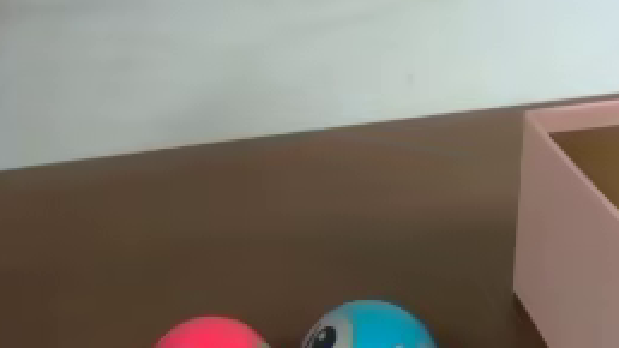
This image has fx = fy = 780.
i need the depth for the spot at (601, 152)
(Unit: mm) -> 377mm
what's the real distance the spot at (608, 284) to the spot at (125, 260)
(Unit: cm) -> 29.6cm
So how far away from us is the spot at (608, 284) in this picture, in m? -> 0.294m
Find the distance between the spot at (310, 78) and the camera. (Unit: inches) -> 24.3in
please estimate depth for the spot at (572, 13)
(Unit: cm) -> 61.8cm
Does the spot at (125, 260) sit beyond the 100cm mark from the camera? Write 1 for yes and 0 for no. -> 0
